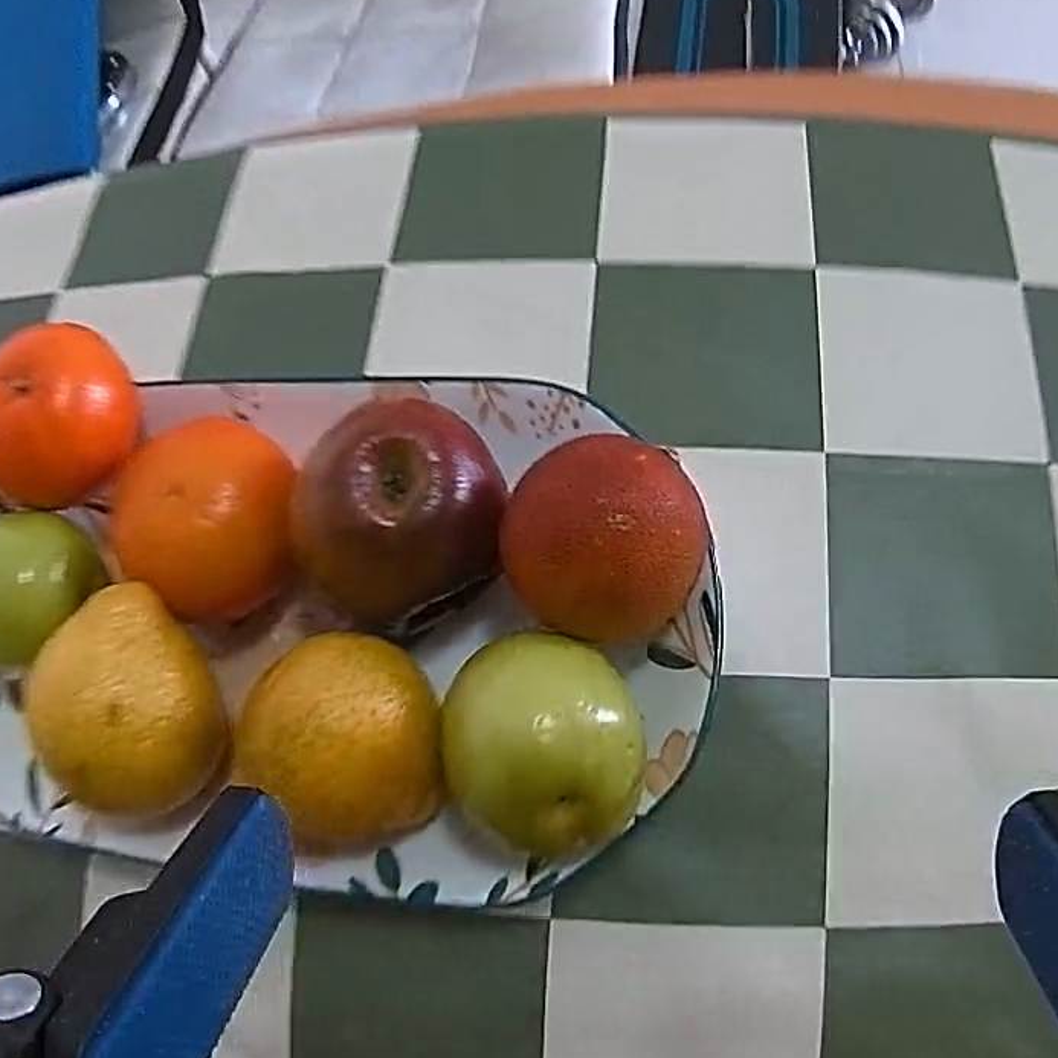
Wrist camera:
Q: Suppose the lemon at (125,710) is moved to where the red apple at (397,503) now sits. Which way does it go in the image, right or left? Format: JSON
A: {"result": "right"}
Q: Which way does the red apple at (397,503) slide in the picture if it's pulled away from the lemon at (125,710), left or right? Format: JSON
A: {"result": "right"}
